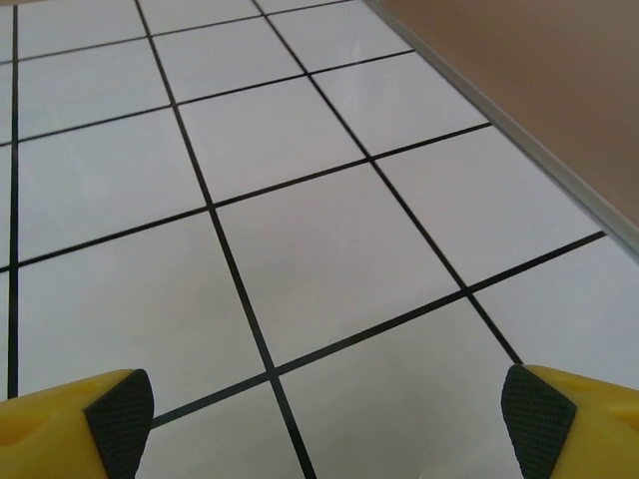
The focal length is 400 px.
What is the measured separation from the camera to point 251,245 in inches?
8.08

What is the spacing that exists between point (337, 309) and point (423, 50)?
249 millimetres

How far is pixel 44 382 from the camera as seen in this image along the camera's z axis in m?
0.162

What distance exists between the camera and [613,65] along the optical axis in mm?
239

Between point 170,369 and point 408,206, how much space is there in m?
0.148

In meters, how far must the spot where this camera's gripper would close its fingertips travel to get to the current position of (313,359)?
0.080

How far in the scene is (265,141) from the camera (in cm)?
25.3

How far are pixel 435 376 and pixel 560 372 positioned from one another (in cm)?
9.0

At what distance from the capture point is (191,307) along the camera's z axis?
18.4 cm

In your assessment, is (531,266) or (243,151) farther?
(243,151)

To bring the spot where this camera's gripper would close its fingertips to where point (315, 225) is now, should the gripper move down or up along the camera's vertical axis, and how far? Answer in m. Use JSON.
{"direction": "up", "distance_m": 0.045}

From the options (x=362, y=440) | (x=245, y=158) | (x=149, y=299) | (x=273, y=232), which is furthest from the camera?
(x=245, y=158)

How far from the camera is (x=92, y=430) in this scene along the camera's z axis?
0.235 ft

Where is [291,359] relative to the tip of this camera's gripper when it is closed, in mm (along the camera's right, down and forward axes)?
(-14, 16, 78)

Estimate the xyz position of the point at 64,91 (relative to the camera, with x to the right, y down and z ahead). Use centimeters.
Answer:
(-18.2, -10.9, 27.8)

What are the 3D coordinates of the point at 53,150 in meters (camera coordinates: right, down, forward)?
(-0.166, -0.058, 0.243)

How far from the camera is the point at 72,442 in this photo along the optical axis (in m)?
0.066

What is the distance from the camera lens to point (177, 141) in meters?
0.251

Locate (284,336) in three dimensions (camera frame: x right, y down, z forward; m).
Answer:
(-0.016, 0.042, 0.177)

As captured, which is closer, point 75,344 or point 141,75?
point 75,344

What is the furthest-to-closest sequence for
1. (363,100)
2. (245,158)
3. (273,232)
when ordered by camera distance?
(363,100)
(245,158)
(273,232)

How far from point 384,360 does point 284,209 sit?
0.098 metres

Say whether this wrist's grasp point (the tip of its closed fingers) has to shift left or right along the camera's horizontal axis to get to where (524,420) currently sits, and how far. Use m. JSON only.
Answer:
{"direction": "right", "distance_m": 0.042}

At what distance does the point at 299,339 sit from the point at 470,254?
0.100 metres

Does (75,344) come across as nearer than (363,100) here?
Yes

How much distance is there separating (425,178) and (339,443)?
0.155 metres

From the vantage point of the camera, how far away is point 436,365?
0.171 m
